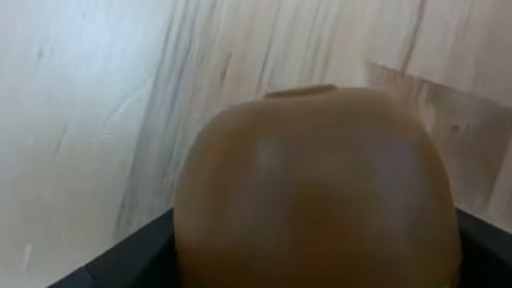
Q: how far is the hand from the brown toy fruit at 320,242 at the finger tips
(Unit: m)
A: around 0.035 metres
